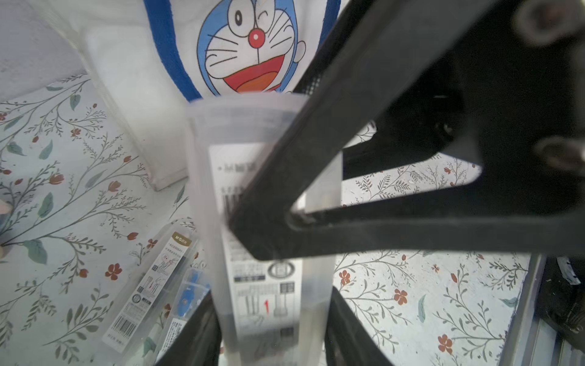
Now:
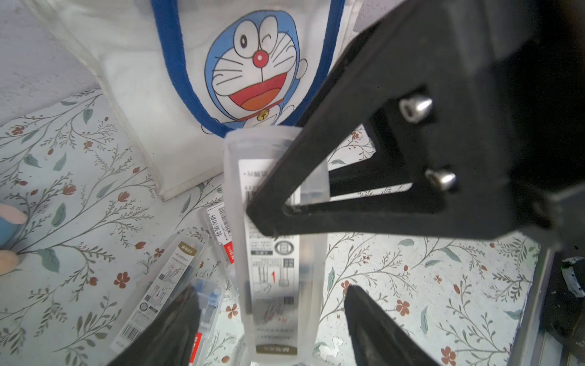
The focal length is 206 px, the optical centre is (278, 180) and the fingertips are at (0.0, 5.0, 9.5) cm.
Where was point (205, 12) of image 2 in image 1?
out of view
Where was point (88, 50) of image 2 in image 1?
[67, 20]
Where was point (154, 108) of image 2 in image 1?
[143, 90]
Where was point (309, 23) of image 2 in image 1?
[308, 2]
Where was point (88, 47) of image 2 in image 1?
[66, 16]
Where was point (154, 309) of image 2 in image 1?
[147, 300]
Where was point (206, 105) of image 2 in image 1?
[199, 87]
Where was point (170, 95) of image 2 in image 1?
[160, 76]
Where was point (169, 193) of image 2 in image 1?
[162, 183]
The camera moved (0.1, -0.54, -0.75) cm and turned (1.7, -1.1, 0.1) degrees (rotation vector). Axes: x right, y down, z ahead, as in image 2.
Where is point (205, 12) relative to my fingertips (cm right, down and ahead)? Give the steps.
In image 1: out of view, so can't triangulate
Depth ≈ 14.7 cm
Right of the camera ≈ -5.2 cm
Down from the camera ≈ -11.3 cm
From the fingertips = (right, down, depth) − fingertips = (-5.2, -11.3, 14.7) − (0.0, 5.0, 9.5) = (-5.2, -16.3, 5.2) cm
Is that point where the fingertips would close? no
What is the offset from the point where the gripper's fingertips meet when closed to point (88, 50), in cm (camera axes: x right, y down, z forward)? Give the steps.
In image 1: (67, 20)
Lens distortion: small
Corrected for the turn = (67, 20) rotated by (-1.7, 1.1, -0.1) degrees = (79, 33)
Parallax in y = 33 − 50 = -17 px
Pixels from centre = 33 − 180 = -147 px
Depth = (focal length × move down − pixels from centre × move ahead) ÷ parallax = (206 × (-0.54) − (-147) × (-0.75)) ÷ (-17) = (-111.24 − 110.25) ÷ (-17) = -221.49 ÷ (-17) = 13.0 cm
Right of the camera ≈ -12.0 cm
Down from the camera ≈ -7.8 cm
From the fingertips = (right, down, depth) − fingertips = (-12.0, -7.8, 13.0) − (0.0, 5.0, 9.5) = (-12.0, -12.8, 3.5) cm
Is that point where the fingertips would close? no
